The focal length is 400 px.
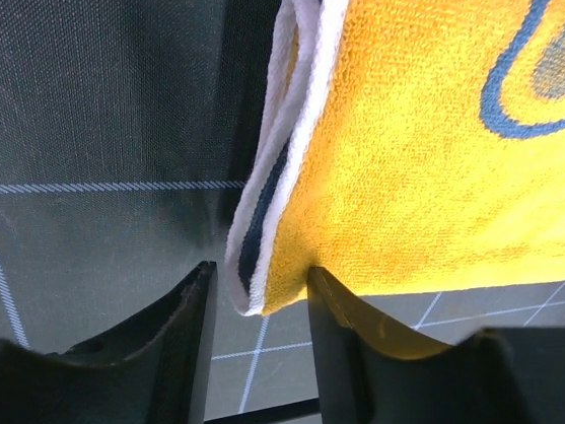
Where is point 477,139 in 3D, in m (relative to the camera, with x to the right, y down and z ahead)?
(0.064, -0.024, 0.133)

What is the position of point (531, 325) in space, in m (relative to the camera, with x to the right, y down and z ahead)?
(0.188, 0.086, 0.301)

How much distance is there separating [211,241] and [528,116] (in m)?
0.116

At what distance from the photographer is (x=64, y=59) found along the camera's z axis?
98 mm

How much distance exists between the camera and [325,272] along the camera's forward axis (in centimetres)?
13.6

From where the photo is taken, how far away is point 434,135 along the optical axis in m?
0.126

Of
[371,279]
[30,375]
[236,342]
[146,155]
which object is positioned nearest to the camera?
[30,375]

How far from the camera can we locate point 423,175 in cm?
13.7

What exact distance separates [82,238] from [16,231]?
0.019 metres

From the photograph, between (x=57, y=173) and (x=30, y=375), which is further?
(x=57, y=173)

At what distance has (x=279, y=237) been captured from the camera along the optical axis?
121 millimetres

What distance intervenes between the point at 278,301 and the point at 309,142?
0.194 feet

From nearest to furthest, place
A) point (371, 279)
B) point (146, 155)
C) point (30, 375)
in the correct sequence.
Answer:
1. point (30, 375)
2. point (146, 155)
3. point (371, 279)

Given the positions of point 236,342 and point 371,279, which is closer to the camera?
point 371,279

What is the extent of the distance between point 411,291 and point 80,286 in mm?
136

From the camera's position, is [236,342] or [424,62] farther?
[236,342]

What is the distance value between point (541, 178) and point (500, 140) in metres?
0.035

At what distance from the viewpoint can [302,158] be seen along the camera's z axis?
0.108 metres

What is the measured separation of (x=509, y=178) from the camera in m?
0.152

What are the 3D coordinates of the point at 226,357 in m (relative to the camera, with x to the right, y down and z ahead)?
(-0.029, 0.076, 0.205)

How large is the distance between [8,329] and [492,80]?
18.7 centimetres

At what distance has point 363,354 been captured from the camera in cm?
6.8

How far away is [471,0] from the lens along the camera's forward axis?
97 millimetres
